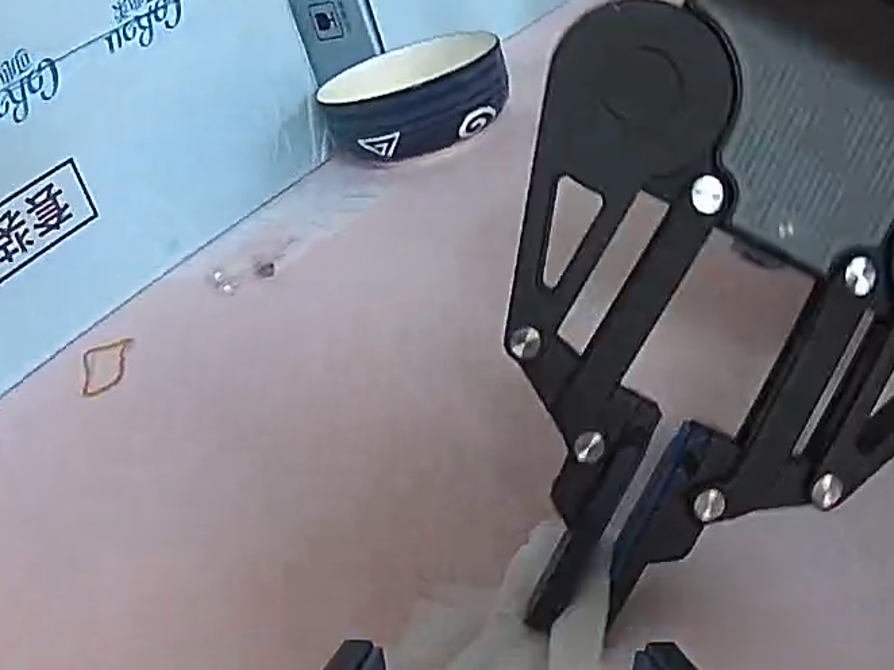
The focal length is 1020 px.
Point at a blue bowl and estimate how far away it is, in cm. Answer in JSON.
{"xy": [415, 95], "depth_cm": 52.9}
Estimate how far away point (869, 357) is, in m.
0.219
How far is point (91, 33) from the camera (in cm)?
48.3
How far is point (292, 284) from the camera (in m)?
0.479
